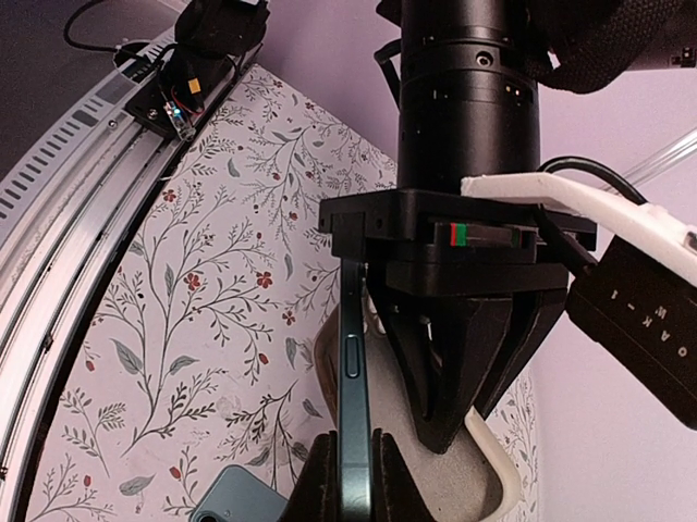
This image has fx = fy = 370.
depth reading for the point at (429,315) (inches) ... 4.6
distance the point at (429,315) to the point at (235,298) (inches) ... 10.2
the point at (575,448) depth estimate (inches) ... 20.7
the point at (630,444) distance from lens (inches) ... 17.6
the point at (235,298) distance from viewpoint (inches) ... 13.3
further back: the point at (243,270) or the point at (351,433) ... point at (243,270)
